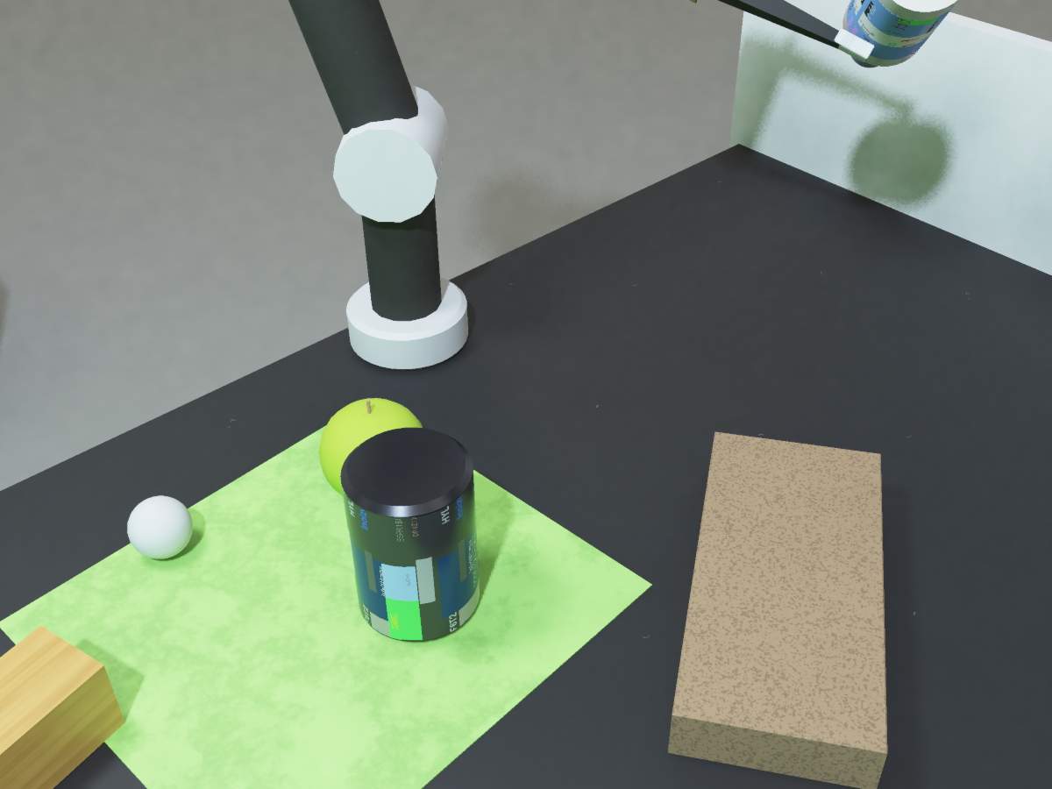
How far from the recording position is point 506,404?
0.861m

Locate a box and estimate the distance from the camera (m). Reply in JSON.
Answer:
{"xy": [786, 615], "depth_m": 0.653}

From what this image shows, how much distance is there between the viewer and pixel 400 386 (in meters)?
0.880

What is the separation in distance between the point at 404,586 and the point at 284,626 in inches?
3.73

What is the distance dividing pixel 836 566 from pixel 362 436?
302mm

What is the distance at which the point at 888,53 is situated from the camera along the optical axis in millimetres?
749

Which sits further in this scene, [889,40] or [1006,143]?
[1006,143]

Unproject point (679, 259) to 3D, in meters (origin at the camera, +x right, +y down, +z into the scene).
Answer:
(0.136, -0.120, 1.021)

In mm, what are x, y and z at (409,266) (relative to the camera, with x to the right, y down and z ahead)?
(-86, -95, 858)

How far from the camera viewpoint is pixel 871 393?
86.8cm

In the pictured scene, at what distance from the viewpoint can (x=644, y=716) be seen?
25.26 inches

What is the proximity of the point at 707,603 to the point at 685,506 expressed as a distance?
0.399ft

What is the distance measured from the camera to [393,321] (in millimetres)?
887

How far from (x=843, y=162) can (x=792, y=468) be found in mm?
468

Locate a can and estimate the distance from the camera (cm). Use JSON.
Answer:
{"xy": [412, 532], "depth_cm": 62.3}

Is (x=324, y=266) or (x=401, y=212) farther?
(x=324, y=266)

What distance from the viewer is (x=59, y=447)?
181.1 cm

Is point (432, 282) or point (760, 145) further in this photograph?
point (760, 145)

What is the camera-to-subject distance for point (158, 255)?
226.3cm
